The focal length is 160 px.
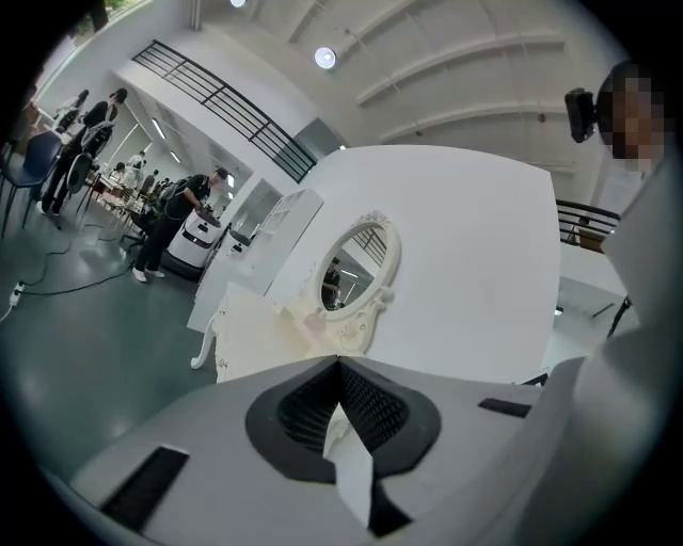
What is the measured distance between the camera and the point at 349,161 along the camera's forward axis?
1984 mm

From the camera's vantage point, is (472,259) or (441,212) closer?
(472,259)

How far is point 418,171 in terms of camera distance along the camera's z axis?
97.2cm

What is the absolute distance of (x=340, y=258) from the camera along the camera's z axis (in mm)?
1064

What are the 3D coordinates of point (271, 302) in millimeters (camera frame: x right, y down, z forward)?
(-461, 192, 1006)

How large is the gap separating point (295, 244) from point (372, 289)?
124.6 centimetres

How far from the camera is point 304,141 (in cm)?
444.8

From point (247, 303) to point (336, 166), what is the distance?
234.4cm

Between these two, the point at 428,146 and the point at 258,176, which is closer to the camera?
the point at 428,146

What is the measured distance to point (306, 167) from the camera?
362.0 centimetres

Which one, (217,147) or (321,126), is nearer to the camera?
(217,147)

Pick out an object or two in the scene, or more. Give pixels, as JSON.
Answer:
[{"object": "mirror", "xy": [351, 267]}]

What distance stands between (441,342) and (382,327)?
24.3 cm

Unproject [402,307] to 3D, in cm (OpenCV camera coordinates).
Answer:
(25.6, 14.4, 64.1)

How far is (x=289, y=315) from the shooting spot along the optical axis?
87.0cm

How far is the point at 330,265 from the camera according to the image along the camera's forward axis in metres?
1.083

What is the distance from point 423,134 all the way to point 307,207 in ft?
14.420

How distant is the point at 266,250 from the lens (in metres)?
1.517
